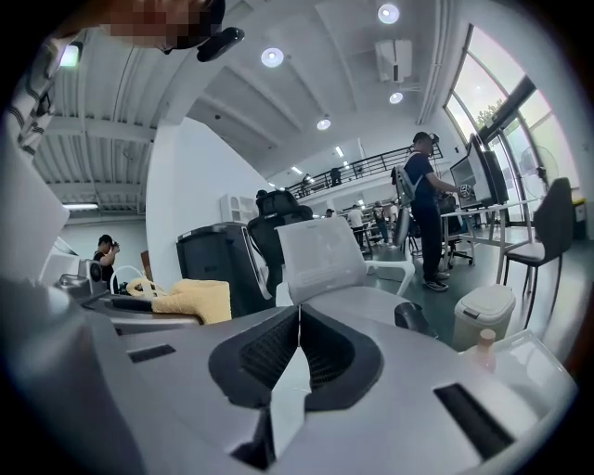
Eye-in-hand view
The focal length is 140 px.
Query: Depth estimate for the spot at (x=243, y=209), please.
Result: 8.7 feet.
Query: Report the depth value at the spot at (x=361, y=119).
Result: 14.6 feet.
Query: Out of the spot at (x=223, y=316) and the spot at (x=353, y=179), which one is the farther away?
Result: The spot at (x=353, y=179).
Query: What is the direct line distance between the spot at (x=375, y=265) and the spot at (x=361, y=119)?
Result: 21.8 feet.
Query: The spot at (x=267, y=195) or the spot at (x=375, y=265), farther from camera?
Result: The spot at (x=267, y=195).
